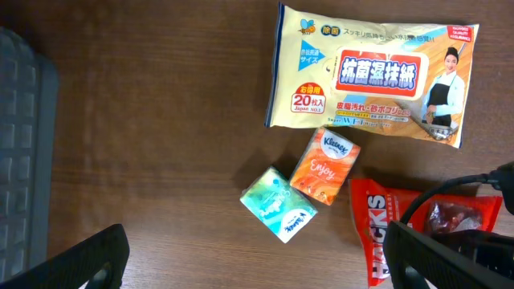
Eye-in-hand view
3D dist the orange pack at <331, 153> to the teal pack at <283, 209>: 82 mm.
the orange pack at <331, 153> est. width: 52 mm.
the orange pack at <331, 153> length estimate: 76 mm.
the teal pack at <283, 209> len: 74 mm.
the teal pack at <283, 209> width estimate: 52 mm.
